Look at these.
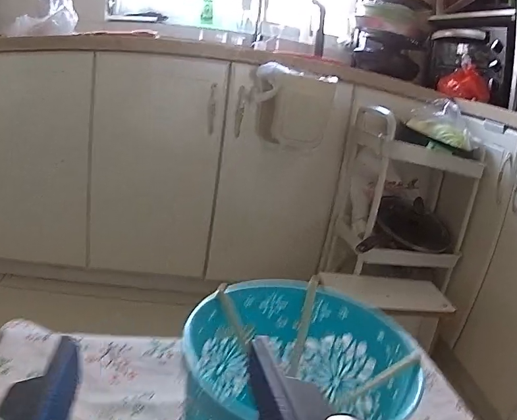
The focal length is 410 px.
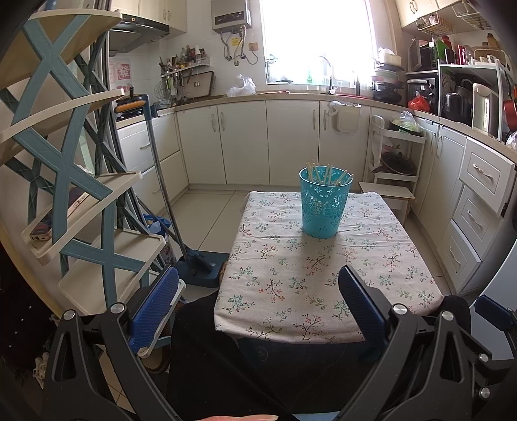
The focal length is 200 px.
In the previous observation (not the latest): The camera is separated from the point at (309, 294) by 10.1 in.
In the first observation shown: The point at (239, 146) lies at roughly 45.1 in from the camera.
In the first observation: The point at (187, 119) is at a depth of 43.1 in.
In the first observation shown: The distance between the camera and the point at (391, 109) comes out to 46.6 in.
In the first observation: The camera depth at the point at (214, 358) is 9.0 in.
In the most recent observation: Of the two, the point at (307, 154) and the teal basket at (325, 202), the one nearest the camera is the teal basket at (325, 202).
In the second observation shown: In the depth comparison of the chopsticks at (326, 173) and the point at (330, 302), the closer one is the point at (330, 302).
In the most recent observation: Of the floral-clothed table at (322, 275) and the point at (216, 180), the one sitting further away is the point at (216, 180).
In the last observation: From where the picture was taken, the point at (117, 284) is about 12.1 in away.
